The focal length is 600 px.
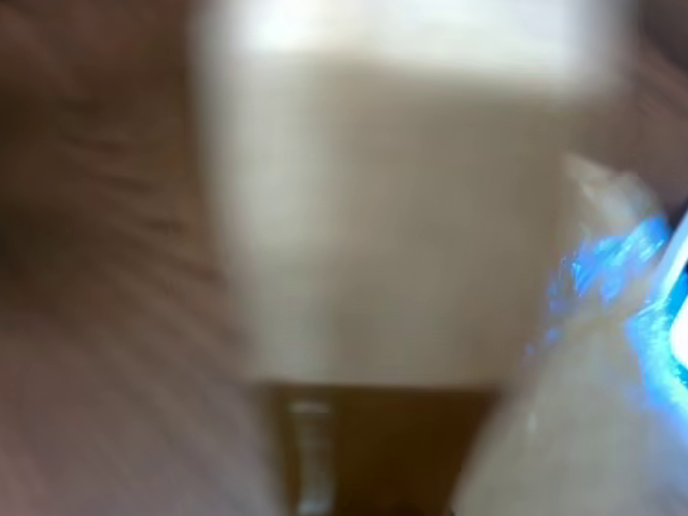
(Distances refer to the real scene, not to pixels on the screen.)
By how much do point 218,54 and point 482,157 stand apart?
6.43 inches

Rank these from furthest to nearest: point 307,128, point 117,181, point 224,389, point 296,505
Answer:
point 117,181 → point 307,128 → point 224,389 → point 296,505

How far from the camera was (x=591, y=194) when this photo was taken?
278 millimetres

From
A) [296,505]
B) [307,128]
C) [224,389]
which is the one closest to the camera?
[296,505]

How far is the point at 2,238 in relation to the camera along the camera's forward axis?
1.084ft

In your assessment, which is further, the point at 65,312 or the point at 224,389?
the point at 65,312

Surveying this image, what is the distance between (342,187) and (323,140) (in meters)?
0.028

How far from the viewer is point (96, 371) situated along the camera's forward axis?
0.297 metres

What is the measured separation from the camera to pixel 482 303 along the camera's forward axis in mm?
268

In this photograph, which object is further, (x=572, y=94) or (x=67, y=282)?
(x=67, y=282)

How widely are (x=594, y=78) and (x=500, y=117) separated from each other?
0.180ft

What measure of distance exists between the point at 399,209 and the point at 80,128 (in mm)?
188

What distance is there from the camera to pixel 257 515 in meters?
0.262

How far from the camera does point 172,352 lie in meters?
0.294

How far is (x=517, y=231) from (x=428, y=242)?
0.042 metres

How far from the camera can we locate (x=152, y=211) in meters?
0.321

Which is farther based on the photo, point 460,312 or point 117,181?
point 117,181

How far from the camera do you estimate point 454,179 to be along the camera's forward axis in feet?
0.946

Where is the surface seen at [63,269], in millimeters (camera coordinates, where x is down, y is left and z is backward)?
(6, 143, -319)

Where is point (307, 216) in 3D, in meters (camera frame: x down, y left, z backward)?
(-0.020, 0.017, -0.297)

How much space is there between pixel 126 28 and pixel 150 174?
100mm

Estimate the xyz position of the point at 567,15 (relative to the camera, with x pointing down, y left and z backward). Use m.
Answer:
(-0.129, -0.119, -0.310)

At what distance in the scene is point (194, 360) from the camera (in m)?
0.290
